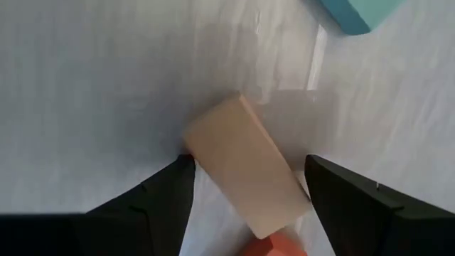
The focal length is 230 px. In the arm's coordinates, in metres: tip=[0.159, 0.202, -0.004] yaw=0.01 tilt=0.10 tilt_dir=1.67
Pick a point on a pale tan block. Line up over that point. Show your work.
Pale tan block: at (244, 171)
Where the gripper would land: (251, 167)
Error right in the picture ≈ -0.003 m
Error up in the picture ≈ 0.002 m
Picture right, in the arm's axes = (cos(yaw), sin(yaw)) = (cos(0.01), sin(0.01)) = (1.000, 0.010)
Picture up, in the arm's axes = (-sin(yaw), cos(yaw)) = (-0.010, 1.000)
Move = error right × picture right + error up × picture up = -0.003 × (1.000, 0.010) + 0.002 × (-0.010, 1.000) = (-0.003, 0.002) m
Target = tip + move = (0.159, 0.202) + (-0.003, 0.002) = (0.156, 0.204) m
Length of the move = √((-0.003)² + 0.002²) = 0.004 m
Lined up before moving (within 0.02 m)? 0.004 < 0.02, so yes
